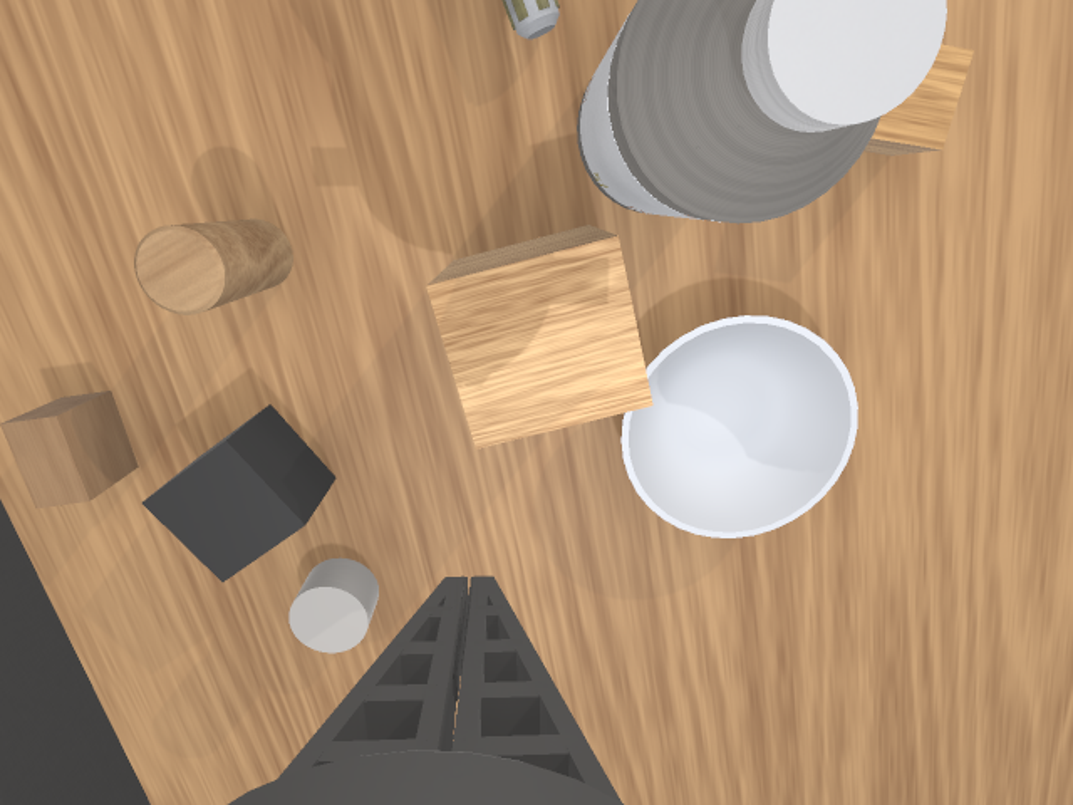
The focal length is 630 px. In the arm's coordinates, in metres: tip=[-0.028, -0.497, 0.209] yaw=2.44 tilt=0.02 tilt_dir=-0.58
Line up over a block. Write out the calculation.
Block: at (542, 334)
Where the gripper would land: (495, 388)
Offset right in the image ≈ 0.019 m
Offset up in the image ≈ 0.042 m
Image right, in the arm's axes = (cos(yaw), sin(yaw)) = (cos(2.44), sin(2.44)) = (-0.764, 0.645)
Image up, in the arm's axes = (-sin(yaw), cos(yaw)) = (-0.645, -0.764)
Move = offset right · image right + offset up · image up = 0.019 · (-0.764, 0.645) + 0.042 · (-0.645, -0.764) = (-0.042, -0.020) m
Target = tip + move = (-0.028, -0.497) + (-0.042, -0.020) = (-0.070, -0.517) m
Distance to move = √((-0.042)² + (-0.020)²) = 0.047 m
Lined up already (within 0.02 m)? 0.047 ≥ 0.02, so no
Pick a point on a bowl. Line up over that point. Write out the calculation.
Bowl: at (741, 426)
Where the gripper would land: (495, 388)
Offset right in the image ≈ 0.115 m
Offset up in the image ≈ -0.019 m
Image right, in the arm's axes = (cos(yaw), sin(yaw)) = (cos(2.44), sin(2.44)) = (-0.764, 0.645)
Image up, in the arm's axes = (-sin(yaw), cos(yaw)) = (-0.645, -0.764)
Move = offset right · image right + offset up · image up = 0.115 · (-0.764, 0.645) + (-0.019) · (-0.645, -0.764) = (-0.076, 0.089) m
Target = tip + move = (-0.028, -0.497) + (-0.076, 0.089) = (-0.104, -0.408) m
Distance to move = √((-0.076)² + 0.089²) = 0.117 m
Lined up already (within 0.02 m)? 0.117 ≥ 0.02, so no
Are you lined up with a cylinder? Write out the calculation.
Cylinder: at (210, 264)
Where the gripper would land: (495, 388)
Offset right in the image ≈ -0.087 m
Offset up in the image ≈ 0.063 m
Image right, in the arm's axes = (cos(yaw), sin(yaw)) = (cos(2.44), sin(2.44)) = (-0.764, 0.645)
Image up, in the arm's axes = (-sin(yaw), cos(yaw)) = (-0.645, -0.764)
Move = offset right · image right + offset up · image up = -0.087 · (-0.764, 0.645) + 0.063 · (-0.645, -0.764) = (0.026, -0.104) m
Target = tip + move = (-0.028, -0.497) + (0.026, -0.104) = (-0.002, -0.601) m
Distance to move = √(0.026² + (-0.104)²) = 0.107 m
Lined up (within 0.02 m)? 0.107 ≥ 0.02, so no
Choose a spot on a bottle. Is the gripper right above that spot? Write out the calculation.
Bottle: at (716, 86)
Where the gripper would land: (495, 388)
Offset right in the image ≈ 0.053 m
Offset up in the image ≈ 0.105 m
Image right, in the arm's axes = (cos(yaw), sin(yaw)) = (cos(2.44), sin(2.44)) = (-0.764, 0.645)
Image up, in the arm's axes = (-sin(yaw), cos(yaw)) = (-0.645, -0.764)
Move = offset right · image right + offset up · image up = 0.053 · (-0.764, 0.645) + 0.105 · (-0.645, -0.764) = (-0.108, -0.046) m
Target = tip + move = (-0.028, -0.497) + (-0.108, -0.046) = (-0.136, -0.543) m
Distance to move = √((-0.108)² + (-0.046)²) = 0.117 m
Lined up (within 0.02 m)? 0.117 ≥ 0.02, so no
